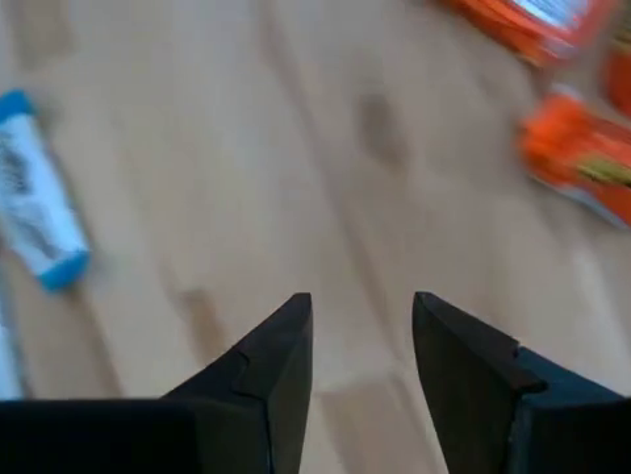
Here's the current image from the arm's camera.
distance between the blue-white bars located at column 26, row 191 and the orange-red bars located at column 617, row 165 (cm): 24.7
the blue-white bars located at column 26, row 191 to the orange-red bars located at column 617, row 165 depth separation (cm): 4.3
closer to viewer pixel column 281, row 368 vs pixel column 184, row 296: pixel column 281, row 368
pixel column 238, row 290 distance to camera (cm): 19.6
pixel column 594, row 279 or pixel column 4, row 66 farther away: pixel column 4, row 66
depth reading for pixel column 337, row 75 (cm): 18.7
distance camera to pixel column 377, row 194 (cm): 18.6
